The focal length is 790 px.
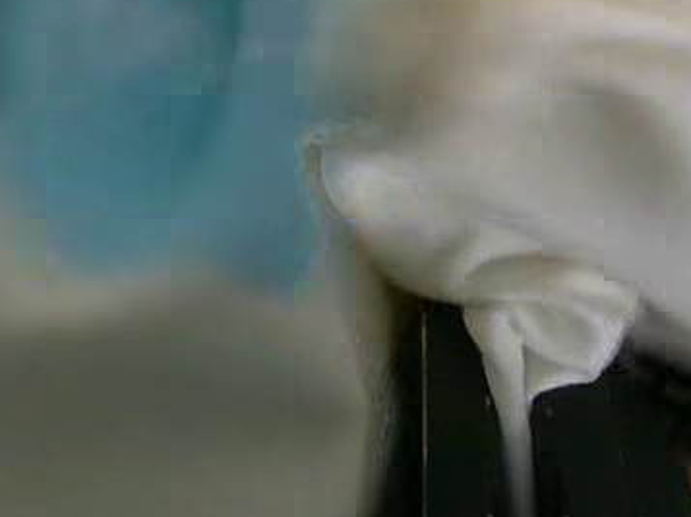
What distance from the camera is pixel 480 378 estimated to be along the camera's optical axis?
0.237ft

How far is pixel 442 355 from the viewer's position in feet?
0.238

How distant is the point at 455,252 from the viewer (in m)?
0.072

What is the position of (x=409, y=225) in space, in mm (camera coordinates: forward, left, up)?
(73, -6, 3)

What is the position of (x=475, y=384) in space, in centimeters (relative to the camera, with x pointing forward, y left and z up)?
(7.2, -1.2, -1.1)

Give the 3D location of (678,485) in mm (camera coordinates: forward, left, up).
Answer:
(65, -28, -19)

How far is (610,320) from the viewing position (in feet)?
0.233

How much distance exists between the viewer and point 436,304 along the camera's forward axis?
0.241 ft

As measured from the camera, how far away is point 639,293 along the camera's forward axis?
73mm

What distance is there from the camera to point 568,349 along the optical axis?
72 millimetres

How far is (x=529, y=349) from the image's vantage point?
0.072 m

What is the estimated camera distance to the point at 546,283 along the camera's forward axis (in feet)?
0.235
